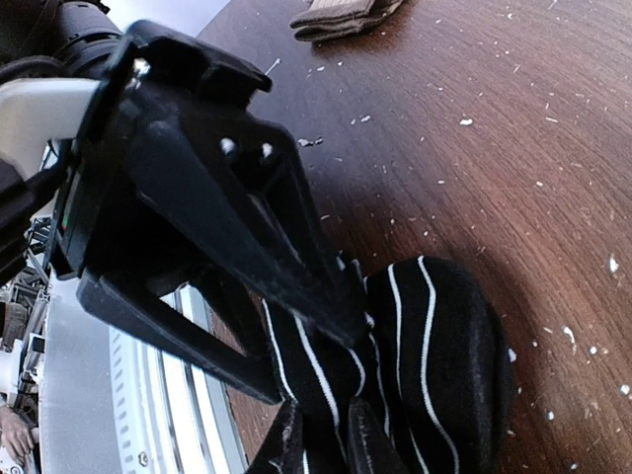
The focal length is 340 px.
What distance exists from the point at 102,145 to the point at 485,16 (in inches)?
6.77

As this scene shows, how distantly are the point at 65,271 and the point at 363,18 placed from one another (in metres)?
0.194

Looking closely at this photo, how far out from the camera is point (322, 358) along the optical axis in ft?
0.281

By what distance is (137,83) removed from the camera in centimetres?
7.1

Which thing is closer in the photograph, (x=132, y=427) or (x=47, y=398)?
(x=132, y=427)

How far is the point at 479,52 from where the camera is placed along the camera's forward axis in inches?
4.86

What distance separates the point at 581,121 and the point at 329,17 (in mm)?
155

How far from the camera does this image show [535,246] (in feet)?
0.289

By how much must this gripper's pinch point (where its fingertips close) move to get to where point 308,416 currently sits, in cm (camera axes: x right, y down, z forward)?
(-0.5, -0.7, -1.3)

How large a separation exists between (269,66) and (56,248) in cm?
20.2

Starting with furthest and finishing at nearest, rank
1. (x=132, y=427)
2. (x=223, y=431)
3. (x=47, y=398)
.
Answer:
(x=47, y=398)
(x=132, y=427)
(x=223, y=431)

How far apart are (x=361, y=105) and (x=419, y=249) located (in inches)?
3.26

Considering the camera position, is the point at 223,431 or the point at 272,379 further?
the point at 223,431

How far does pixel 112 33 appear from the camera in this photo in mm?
109

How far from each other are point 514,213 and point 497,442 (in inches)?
2.74

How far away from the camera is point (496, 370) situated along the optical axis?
3.06 inches

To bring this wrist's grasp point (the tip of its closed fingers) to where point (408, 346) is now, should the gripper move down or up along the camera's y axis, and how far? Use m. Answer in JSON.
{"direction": "up", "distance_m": 0.023}

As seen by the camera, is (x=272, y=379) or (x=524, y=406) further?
(x=272, y=379)

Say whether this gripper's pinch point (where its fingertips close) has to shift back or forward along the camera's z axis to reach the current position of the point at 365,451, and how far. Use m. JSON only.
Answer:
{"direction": "back", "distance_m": 0.028}

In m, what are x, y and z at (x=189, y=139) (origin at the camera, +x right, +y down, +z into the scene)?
(-0.029, -0.021, 0.068)

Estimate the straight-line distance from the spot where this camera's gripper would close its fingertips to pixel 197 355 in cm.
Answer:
4.3

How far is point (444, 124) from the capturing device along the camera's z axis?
12.3 centimetres

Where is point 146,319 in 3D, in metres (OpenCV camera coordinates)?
(-0.053, 0.026, 0.090)

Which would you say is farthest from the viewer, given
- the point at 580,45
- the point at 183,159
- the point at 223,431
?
the point at 223,431

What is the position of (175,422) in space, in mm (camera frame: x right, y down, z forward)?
(-83, 107, 159)

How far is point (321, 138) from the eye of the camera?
16.5cm

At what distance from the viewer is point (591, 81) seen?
0.289 feet
